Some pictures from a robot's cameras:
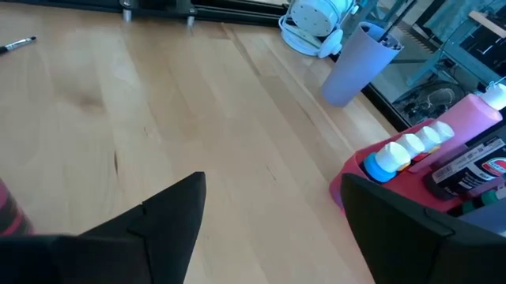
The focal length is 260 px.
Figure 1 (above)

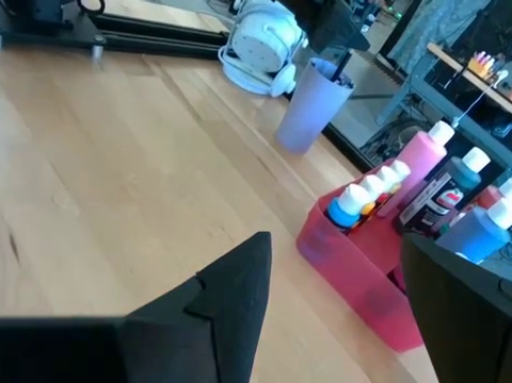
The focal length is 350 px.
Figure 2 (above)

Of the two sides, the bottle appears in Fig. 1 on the right.
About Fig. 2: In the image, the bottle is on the right.
